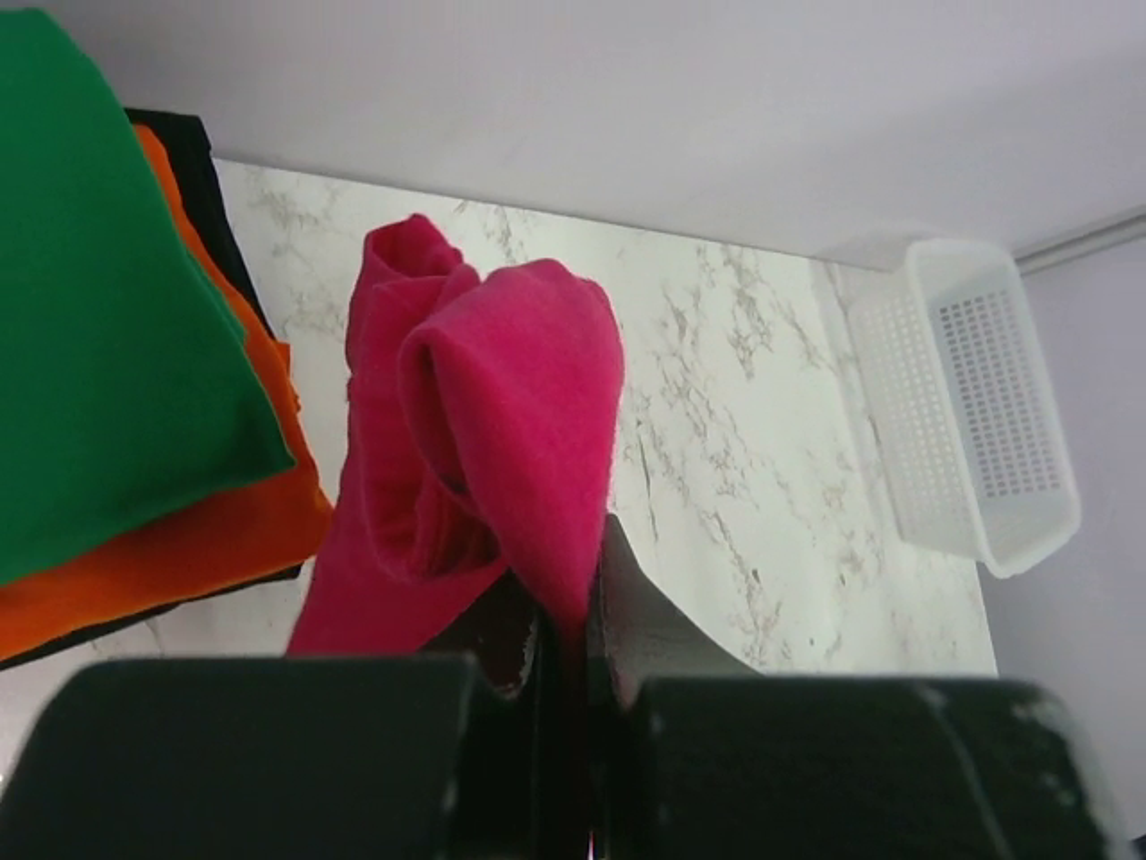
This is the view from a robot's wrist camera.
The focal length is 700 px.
Query: Tell me whether the pink cloth at column 484, row 380 is left or right of the basket at column 964, row 502 in the image.
Result: left
Query: In this wrist-camera image, is the basket at column 964, row 502 farther from the camera than the pink cloth at column 484, row 380 or closer to it?
Result: farther
